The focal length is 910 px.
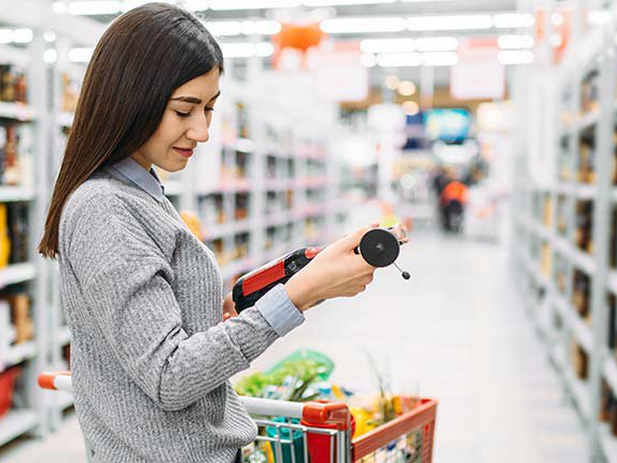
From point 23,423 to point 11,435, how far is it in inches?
5.4

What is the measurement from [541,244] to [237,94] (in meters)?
3.15

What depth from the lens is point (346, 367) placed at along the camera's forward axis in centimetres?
631

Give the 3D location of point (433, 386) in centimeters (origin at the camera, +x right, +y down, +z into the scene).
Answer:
(78, 97, 580)

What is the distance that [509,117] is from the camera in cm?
1853

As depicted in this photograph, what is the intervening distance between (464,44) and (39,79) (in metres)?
12.8

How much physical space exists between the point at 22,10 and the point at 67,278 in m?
3.17

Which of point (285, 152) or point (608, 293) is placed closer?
point (608, 293)

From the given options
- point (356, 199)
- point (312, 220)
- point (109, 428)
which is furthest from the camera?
point (356, 199)

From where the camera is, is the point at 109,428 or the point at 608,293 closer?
the point at 109,428

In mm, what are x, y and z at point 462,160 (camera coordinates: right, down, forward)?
(4438, -2043, 26827)

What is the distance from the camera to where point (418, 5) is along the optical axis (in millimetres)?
15941

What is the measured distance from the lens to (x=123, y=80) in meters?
1.30

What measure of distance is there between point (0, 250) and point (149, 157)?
297cm

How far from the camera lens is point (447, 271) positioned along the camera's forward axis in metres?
12.6

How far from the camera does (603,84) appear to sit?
451cm

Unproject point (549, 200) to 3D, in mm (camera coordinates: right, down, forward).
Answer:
(2006, -256, 7798)

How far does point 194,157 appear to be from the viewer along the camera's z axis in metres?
6.42

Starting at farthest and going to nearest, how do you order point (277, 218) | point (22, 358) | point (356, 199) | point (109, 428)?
point (356, 199) → point (277, 218) → point (22, 358) → point (109, 428)

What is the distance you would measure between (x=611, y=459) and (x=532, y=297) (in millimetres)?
4909

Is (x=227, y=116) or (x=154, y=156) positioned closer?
(x=154, y=156)

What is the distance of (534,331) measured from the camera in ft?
26.0

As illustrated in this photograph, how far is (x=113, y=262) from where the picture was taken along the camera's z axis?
1227mm
